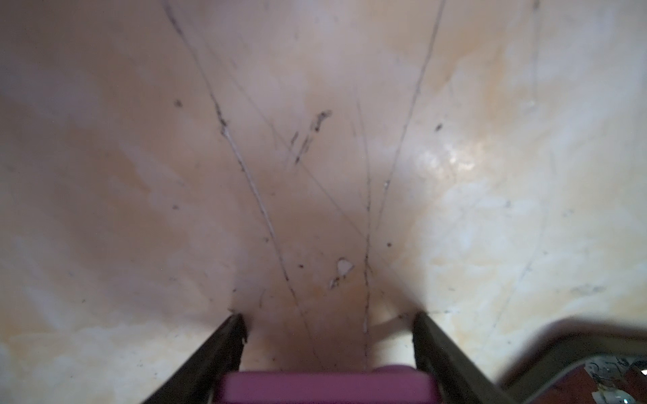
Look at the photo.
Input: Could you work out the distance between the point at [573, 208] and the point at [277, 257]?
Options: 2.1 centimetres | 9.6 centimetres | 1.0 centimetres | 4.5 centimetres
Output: 9.6 centimetres
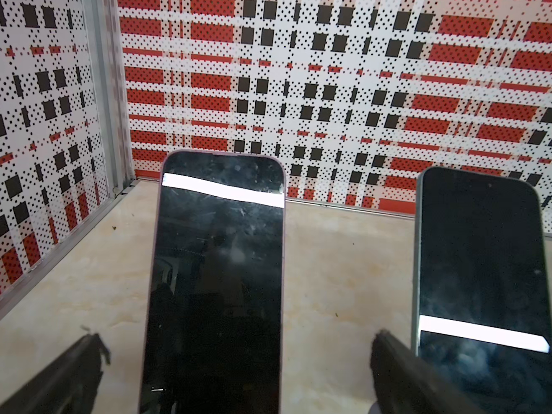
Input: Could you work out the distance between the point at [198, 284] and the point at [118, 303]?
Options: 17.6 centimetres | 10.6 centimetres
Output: 17.6 centimetres
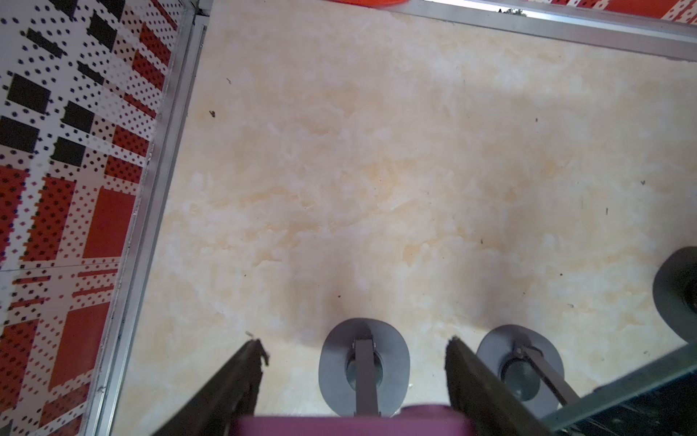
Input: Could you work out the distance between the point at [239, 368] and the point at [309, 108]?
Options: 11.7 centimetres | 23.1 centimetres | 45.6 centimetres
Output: 23.1 centimetres
